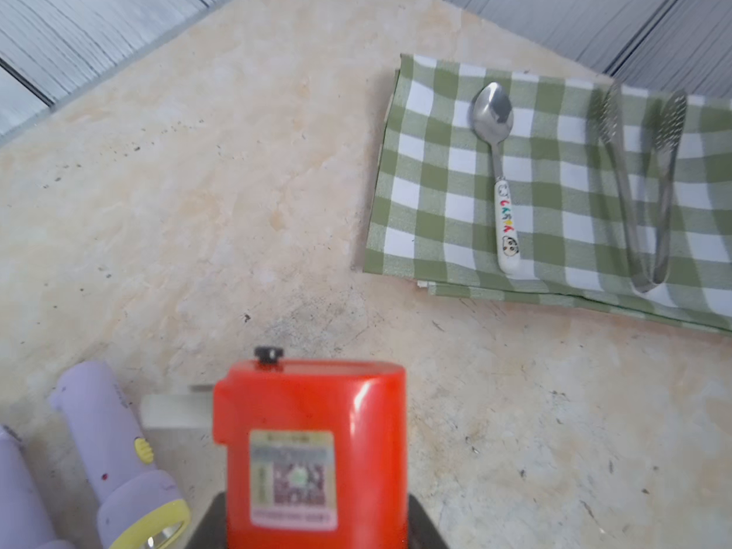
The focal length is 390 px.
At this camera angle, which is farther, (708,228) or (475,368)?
(708,228)

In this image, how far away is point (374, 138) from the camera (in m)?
0.356

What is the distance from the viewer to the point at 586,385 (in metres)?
0.282

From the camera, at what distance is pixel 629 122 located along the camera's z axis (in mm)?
352

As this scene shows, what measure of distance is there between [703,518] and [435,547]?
281mm

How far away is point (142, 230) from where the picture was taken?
0.972 feet

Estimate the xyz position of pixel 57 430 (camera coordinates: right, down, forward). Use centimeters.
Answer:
(-20.2, 9.6, 22.6)

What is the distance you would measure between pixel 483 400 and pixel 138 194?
308mm

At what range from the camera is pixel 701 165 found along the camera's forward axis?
1.148ft

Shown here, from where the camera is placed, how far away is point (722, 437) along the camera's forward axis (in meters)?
0.283

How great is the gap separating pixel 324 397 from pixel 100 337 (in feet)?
0.867

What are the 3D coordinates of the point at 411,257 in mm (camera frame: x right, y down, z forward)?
(31, -11, 302)

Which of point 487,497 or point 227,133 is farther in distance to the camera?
point 227,133

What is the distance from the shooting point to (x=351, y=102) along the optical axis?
0.379 m

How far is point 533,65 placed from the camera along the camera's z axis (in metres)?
0.402

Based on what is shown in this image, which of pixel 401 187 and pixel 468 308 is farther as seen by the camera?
pixel 401 187

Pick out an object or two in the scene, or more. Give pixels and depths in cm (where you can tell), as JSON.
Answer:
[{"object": "whitish plug", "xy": [175, 413]}, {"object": "spoon", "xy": [498, 175], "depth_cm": 32.7}, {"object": "red flashlight", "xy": [315, 467], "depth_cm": 6.4}]

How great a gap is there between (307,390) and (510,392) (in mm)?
238
